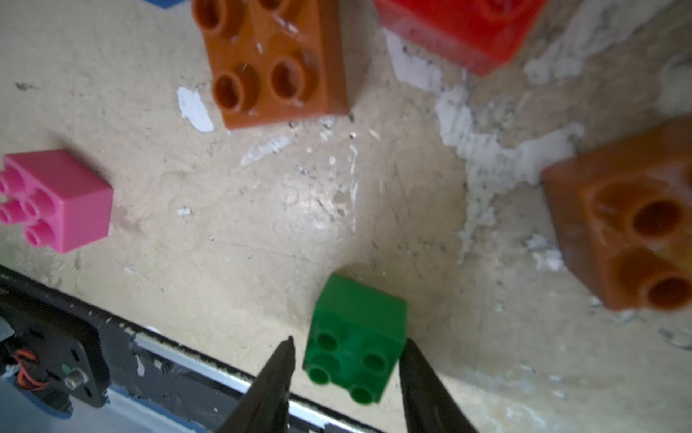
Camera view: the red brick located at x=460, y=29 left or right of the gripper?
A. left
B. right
B
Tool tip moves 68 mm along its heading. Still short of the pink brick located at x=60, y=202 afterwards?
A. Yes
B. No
B
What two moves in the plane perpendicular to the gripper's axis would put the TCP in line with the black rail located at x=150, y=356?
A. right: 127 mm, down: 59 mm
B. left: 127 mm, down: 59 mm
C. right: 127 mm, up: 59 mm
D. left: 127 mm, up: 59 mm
B
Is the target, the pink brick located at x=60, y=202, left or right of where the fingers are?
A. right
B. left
B
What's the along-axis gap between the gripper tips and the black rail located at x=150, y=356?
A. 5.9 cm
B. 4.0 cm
B
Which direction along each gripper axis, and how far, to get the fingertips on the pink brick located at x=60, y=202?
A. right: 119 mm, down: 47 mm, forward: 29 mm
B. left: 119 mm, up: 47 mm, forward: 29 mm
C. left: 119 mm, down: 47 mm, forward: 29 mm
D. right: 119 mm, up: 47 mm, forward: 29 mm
B
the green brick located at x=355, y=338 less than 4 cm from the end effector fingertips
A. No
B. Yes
B
